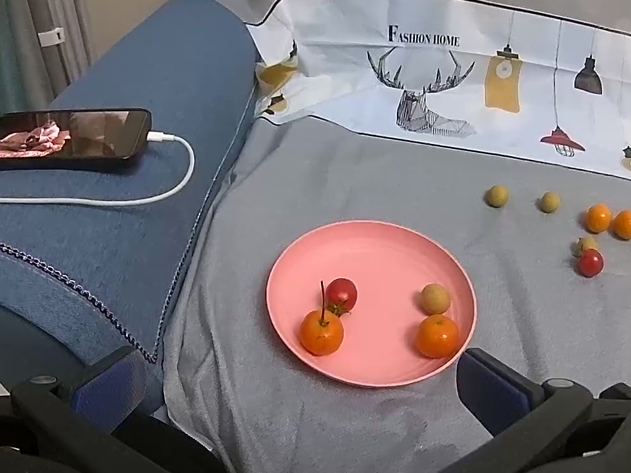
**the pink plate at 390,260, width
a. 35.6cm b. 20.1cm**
b

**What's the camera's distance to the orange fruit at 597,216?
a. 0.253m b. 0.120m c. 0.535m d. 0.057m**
c

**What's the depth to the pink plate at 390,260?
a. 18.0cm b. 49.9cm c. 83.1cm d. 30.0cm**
b

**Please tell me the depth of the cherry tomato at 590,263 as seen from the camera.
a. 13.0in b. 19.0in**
b

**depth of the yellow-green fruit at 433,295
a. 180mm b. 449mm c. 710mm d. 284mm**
b

